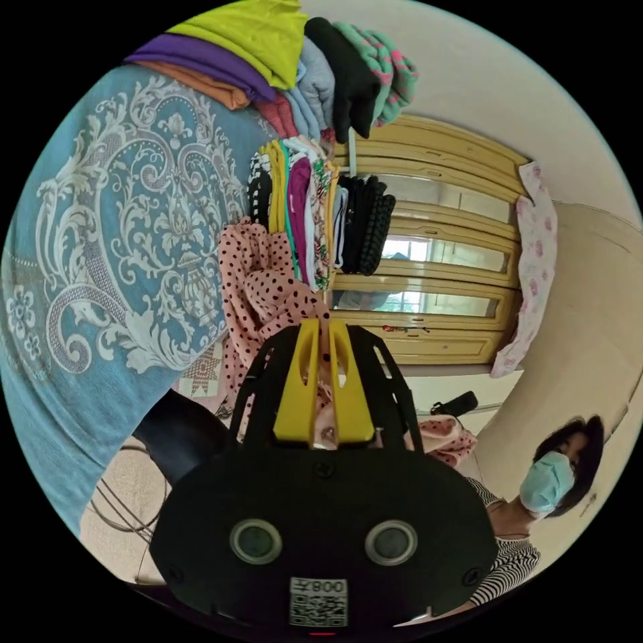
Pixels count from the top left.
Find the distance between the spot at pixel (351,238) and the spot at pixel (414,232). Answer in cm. approximately 63.0 centimetres
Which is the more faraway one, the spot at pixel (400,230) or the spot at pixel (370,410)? the spot at pixel (400,230)
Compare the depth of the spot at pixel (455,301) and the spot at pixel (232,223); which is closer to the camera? the spot at pixel (232,223)
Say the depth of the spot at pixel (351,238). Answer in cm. approximately 72.2 centimetres
